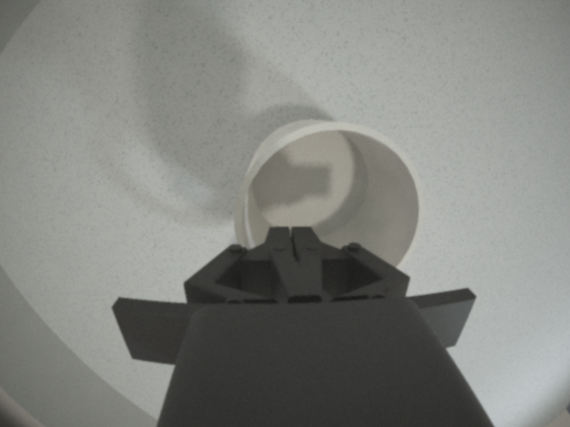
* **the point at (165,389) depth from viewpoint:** 0.262 m
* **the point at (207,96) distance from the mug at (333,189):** 0.104 m
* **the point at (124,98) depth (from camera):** 0.162 m
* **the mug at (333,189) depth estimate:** 0.187 m
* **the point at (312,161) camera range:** 0.180 m
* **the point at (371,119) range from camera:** 0.176 m
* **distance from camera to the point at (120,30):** 0.144 m
